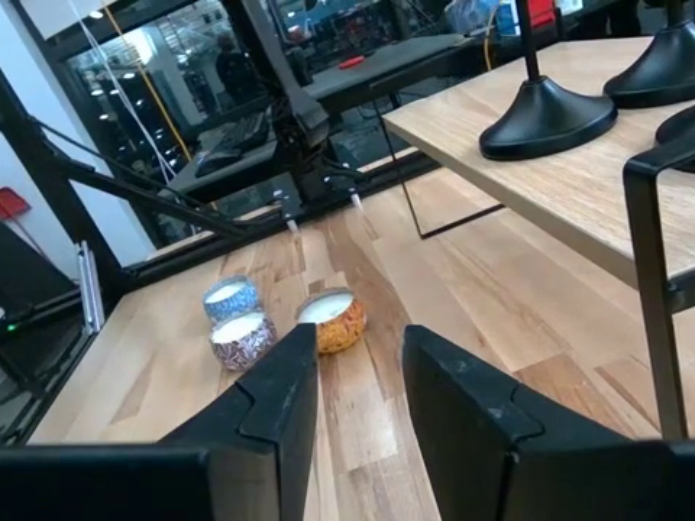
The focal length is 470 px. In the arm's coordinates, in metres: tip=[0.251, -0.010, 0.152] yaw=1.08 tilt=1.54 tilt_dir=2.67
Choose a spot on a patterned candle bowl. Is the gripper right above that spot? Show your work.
Patterned candle bowl: at (332, 310)
Going straight down, the gripper lands: below the picture
Gap right in the picture ≈ -0.057 m
Gap up in the picture ≈ 0.269 m
Picture right, in the arm's axes = (cos(yaw), sin(yaw)) = (cos(1.08), sin(1.08)) = (0.471, 0.882)
Picture up, in the arm's axes = (-sin(yaw), cos(yaw)) = (-0.882, 0.471)
Move = gap right * picture right + gap up * picture up = -0.057 * (0.471, 0.882) + 0.269 * (-0.882, 0.471) = (-0.264, 0.076) m
New position = tip + move = (0.251, -0.010) + (-0.264, 0.076) = (-0.013, 0.066) m
Length of the move = sqrt((-0.264)^2 + 0.076^2) = 0.275 m
Lined up (within 0.02 m)? 0.275 >= 0.02, so no
